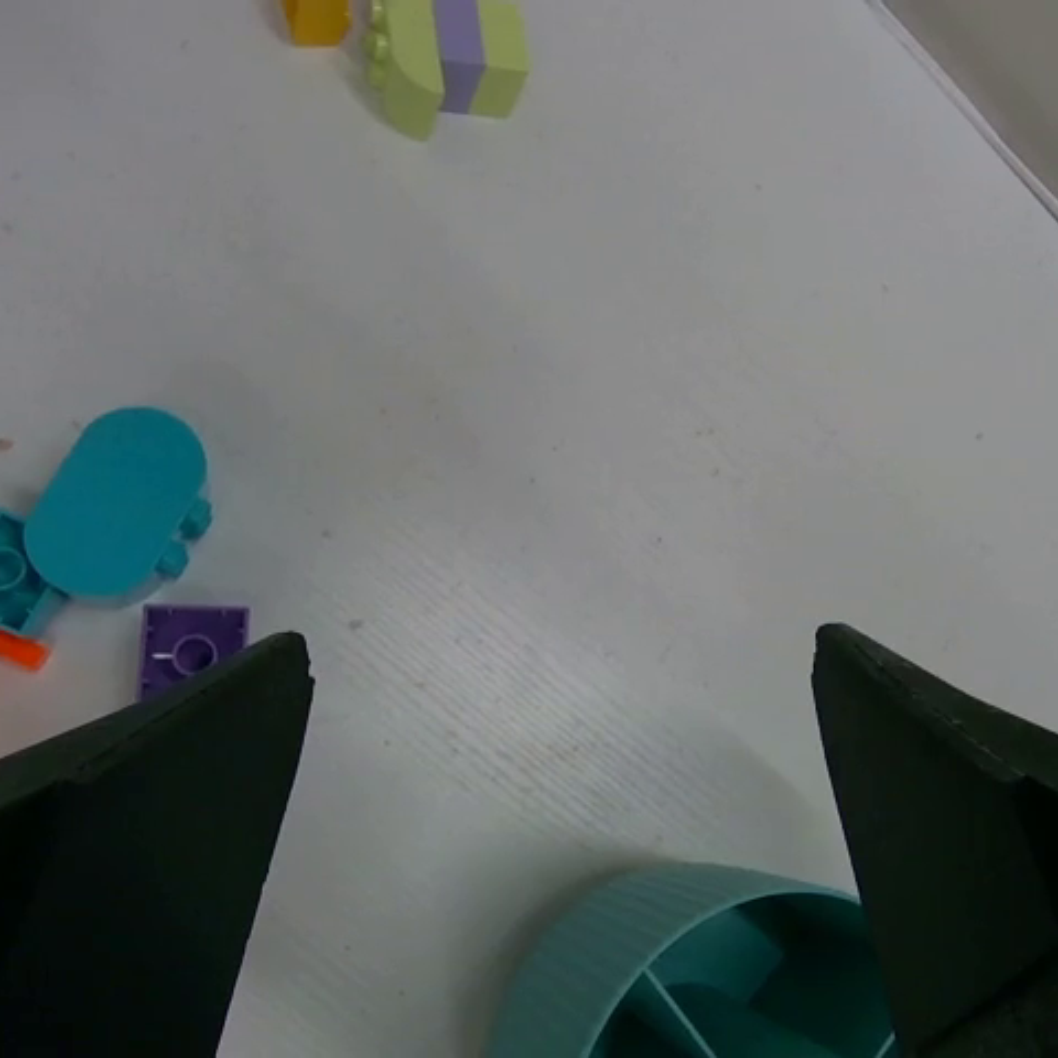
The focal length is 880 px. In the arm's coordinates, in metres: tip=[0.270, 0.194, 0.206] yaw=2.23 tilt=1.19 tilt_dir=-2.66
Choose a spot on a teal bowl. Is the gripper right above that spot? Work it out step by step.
Teal bowl: pixel (631, 948)
Spot straight below the gripper: (379, 723)
Error right in the image ≈ 0.061 m
Error up in the image ≈ -0.067 m
Image right, in the arm's axes = (cos(yaw), sin(yaw)) = (cos(2.23), sin(2.23)) = (-0.612, 0.790)
Image up, in the arm's axes = (-sin(yaw), cos(yaw)) = (-0.790, -0.612)
Move = error right * image right + error up * image up = 0.061 * (-0.612, 0.790) + (-0.067) * (-0.790, -0.612) = (0.016, 0.089) m
Target = tip + move = (0.270, 0.194) + (0.016, 0.089) = (0.286, 0.283) m
Length of the move = sqrt(0.016^2 + 0.089^2) = 0.090 m
Lined up (within 0.02 m)? 0.090 >= 0.02, so no
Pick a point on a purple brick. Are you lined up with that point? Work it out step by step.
Purple brick: pixel (192, 649)
Spot straight below the gripper: (379, 723)
Error right in the image ≈ -0.063 m
Error up in the image ≈ 0.021 m
Image right, in the arm's axes = (cos(yaw), sin(yaw)) = (cos(2.23), sin(2.23)) = (-0.612, 0.790)
Image up, in the arm's axes = (-sin(yaw), cos(yaw)) = (-0.790, -0.612)
Move = error right * image right + error up * image up = -0.063 * (-0.612, 0.790) + 0.021 * (-0.790, -0.612) = (0.022, -0.063) m
Target = tip + move = (0.270, 0.194) + (0.022, -0.063) = (0.292, 0.131) m
Length of the move = sqrt(0.022^2 + (-0.063)^2) = 0.067 m
Lined up (within 0.02 m)? 0.067 >= 0.02, so no
